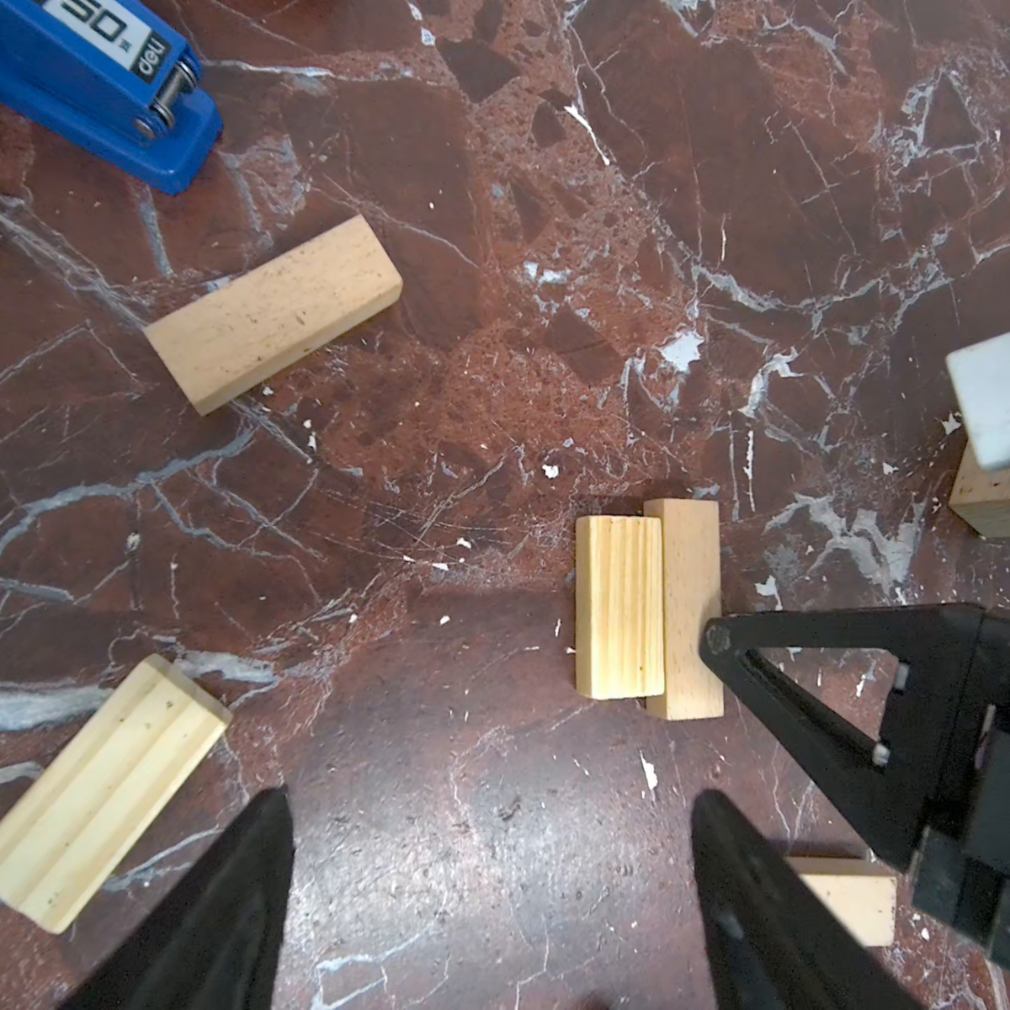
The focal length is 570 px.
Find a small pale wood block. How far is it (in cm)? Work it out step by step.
Position in the image: (44, 860)
Opposite edges: (55, 759), (143, 830)
Span in pixels = √((143 − 55)² + (830 − 759)²) = 113 px
Actual span ≈ 2.9 cm
Depth = focal length × actual span / span in pixels = 570 × 2.9 / 113 = 14.6 cm
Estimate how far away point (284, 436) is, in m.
0.187
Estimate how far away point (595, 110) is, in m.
0.235
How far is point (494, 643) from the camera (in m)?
0.202
